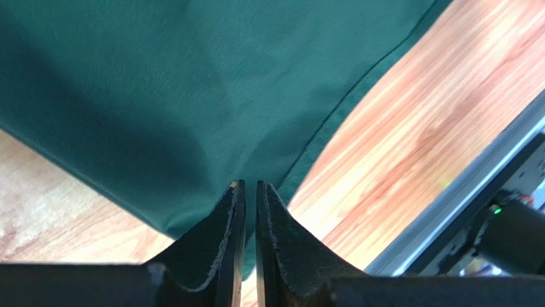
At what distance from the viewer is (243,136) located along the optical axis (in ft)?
0.602

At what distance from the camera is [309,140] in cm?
20.9

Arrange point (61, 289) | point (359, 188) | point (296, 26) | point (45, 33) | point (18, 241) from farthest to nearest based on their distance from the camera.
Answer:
1. point (359, 188)
2. point (296, 26)
3. point (18, 241)
4. point (45, 33)
5. point (61, 289)

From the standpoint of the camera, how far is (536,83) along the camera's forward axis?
0.354 meters

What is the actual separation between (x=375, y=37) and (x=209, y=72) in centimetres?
9.2

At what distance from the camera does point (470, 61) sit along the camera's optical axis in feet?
0.903

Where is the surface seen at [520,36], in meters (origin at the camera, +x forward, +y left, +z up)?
(0.301, -0.179, 0.084)

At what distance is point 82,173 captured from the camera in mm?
145

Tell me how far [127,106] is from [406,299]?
5.20 inches

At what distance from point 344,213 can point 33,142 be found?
0.186 meters

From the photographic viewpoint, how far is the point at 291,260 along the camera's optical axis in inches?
3.17

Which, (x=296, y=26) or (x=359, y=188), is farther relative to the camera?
(x=359, y=188)

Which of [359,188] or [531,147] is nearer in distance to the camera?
[359,188]

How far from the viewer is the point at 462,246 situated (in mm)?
378

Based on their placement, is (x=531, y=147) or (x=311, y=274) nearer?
(x=311, y=274)

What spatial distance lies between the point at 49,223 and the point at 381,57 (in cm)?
17.1

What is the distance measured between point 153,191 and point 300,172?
7.8cm

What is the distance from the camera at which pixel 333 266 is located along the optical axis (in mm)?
78

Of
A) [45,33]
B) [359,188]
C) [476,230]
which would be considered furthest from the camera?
[476,230]

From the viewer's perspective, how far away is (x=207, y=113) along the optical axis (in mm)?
167

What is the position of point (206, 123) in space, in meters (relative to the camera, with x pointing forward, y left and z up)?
(0.169, 0.028, 0.012)

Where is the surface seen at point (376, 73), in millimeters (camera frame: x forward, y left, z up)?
(217, -54, 42)

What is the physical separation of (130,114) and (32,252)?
0.062m
